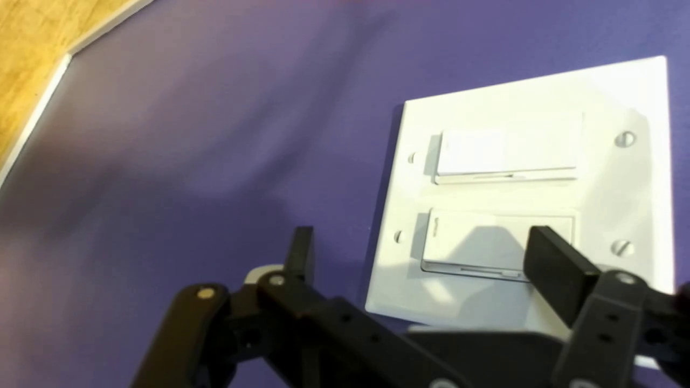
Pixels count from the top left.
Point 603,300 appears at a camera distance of 98 mm.
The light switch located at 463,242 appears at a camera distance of 186 mm.
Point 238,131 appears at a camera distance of 360 mm.
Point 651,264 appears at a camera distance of 143 mm.
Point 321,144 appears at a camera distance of 281 mm.
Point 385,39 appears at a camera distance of 285 mm.
